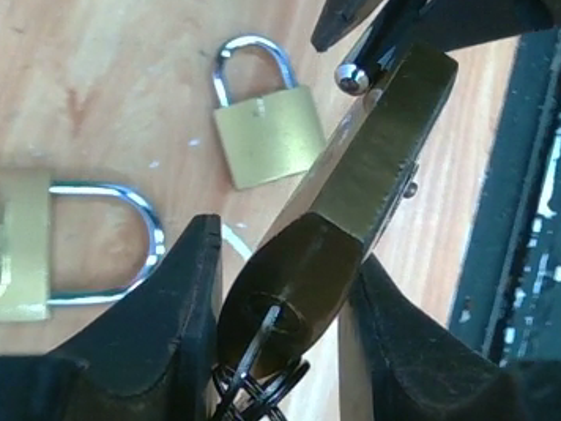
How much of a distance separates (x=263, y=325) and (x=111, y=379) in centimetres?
3.4

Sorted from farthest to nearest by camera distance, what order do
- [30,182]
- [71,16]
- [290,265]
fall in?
[71,16] → [30,182] → [290,265]

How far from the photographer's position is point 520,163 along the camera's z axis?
35.5 centimetres

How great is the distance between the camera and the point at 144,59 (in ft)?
1.061

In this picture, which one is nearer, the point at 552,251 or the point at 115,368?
the point at 115,368

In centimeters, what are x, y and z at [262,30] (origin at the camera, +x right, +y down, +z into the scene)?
(-0.9, -8.9, 33.4)

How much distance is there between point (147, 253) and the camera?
31.4 centimetres

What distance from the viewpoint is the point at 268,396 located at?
0.112 m

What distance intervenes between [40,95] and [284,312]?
0.246 m

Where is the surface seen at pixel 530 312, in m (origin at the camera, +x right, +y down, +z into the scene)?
(0.128, 0.052, 0.349)

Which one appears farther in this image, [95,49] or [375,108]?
[95,49]

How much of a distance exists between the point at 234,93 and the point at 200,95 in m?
0.016

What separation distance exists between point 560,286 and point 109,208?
23.0 centimetres

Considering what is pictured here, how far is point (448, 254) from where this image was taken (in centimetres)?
34.3

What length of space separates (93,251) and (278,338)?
0.221 m

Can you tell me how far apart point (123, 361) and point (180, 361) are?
11 mm

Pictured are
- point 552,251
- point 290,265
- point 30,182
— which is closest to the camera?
point 290,265

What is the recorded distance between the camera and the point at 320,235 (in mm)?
102

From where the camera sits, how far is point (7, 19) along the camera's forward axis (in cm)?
31.4

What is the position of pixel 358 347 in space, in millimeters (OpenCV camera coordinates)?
(11, 19, 98)

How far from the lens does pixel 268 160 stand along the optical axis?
31.7 centimetres

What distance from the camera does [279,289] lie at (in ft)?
0.347

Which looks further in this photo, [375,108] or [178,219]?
[178,219]
